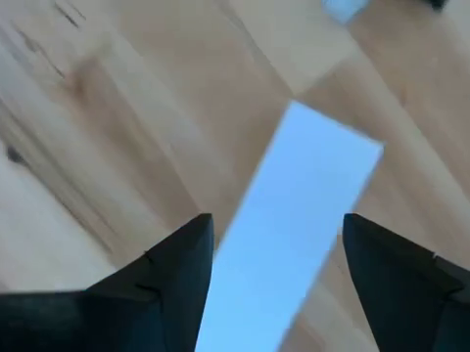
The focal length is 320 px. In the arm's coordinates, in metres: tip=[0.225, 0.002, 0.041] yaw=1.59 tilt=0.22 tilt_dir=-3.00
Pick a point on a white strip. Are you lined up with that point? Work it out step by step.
White strip: pixel (315, 169)
Spot straight below the gripper: (283, 219)
Offset right in the image ≈ 0.012 m
Offset up in the image ≈ 0.020 m
Image right, in the arm's axes = (cos(yaw), sin(yaw)) = (cos(1.59), sin(1.59)) = (-0.019, 1.000)
Image up, in the arm's axes = (-sin(yaw), cos(yaw)) = (-1.000, -0.019)
Move = offset right × image right + offset up × image up = 0.012 × (-0.019, 1.000) + 0.020 × (-1.000, -0.019) = (-0.020, 0.012) m
Goal = tip + move = (0.225, 0.002) + (-0.020, 0.012) = (0.205, 0.014) m
Distance to move = √((-0.020)² + 0.012²) = 0.023 m
Lined up (within 0.02 m)? 0.023 ≥ 0.02, so no
